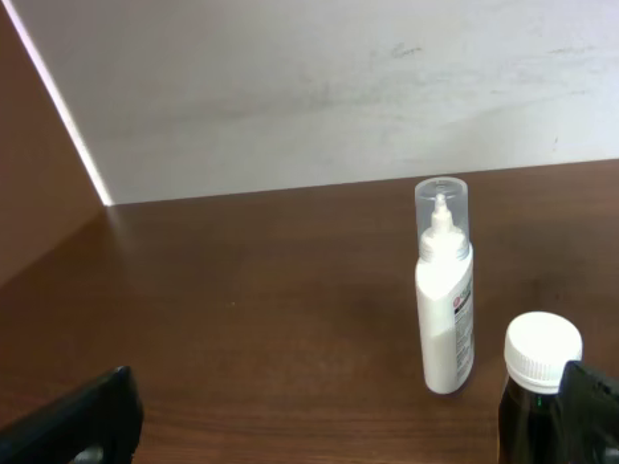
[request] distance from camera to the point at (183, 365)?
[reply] 37.7 centimetres.
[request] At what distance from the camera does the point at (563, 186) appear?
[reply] 50.9 centimetres.
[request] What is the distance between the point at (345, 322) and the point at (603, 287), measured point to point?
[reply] 22.2 centimetres.
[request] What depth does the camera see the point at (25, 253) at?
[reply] 63.9 centimetres.
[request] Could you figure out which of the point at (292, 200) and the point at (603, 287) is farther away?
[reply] The point at (292, 200).
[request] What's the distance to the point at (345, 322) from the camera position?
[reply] 37.7 centimetres.
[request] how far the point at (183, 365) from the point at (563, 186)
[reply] 47.7 centimetres.
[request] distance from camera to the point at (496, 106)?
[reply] 55.0 centimetres.
